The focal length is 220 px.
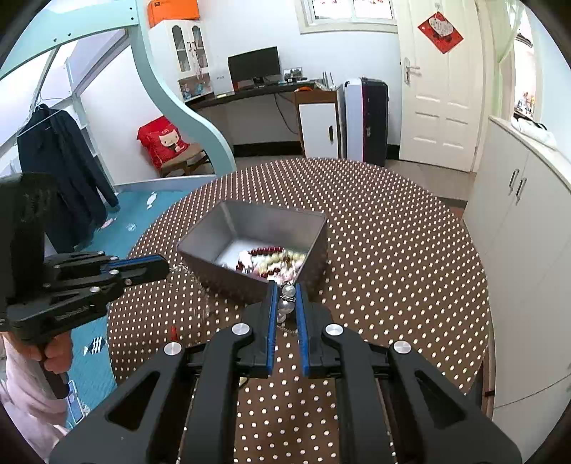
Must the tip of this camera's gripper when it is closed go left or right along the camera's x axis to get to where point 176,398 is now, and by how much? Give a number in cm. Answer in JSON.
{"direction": "left", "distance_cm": 3.3}

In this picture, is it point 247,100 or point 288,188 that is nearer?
point 288,188

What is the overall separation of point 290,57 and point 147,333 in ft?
7.265

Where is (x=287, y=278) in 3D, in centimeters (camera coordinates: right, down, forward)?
(0.3, 5.0, 24.1)

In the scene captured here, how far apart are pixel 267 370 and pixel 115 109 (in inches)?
76.20

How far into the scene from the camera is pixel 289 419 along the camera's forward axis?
0.137 meters

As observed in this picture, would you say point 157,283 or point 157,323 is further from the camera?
point 157,283

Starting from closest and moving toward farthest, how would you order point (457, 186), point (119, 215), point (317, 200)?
point (317, 200), point (119, 215), point (457, 186)

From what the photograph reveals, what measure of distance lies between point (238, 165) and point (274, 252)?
224.8 centimetres

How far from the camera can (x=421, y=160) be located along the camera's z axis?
1.782m

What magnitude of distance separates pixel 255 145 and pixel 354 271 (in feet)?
7.895

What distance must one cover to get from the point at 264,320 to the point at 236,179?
0.421 meters

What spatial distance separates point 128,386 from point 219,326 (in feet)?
0.612

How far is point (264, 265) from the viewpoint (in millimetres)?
263

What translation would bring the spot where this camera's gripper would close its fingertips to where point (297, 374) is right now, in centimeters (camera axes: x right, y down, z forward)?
(1.0, 9.1, 4.0)

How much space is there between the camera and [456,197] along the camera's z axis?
138.6 centimetres

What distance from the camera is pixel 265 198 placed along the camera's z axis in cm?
38.7

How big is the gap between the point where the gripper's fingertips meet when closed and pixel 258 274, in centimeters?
12.8

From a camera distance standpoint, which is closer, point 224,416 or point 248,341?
point 224,416

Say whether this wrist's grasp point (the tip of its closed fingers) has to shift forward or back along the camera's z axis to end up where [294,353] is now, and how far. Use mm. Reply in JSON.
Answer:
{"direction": "forward", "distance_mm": 56}

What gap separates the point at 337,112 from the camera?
4.456 ft

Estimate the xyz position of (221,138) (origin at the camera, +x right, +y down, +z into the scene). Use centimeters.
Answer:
(-25.2, -37.0, 78.7)

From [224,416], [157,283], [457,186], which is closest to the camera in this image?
[224,416]

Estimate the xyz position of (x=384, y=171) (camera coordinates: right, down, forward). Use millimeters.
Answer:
(199, -123, 399)

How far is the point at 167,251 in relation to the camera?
323mm

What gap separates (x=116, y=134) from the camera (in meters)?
1.196

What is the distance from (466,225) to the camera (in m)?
1.015
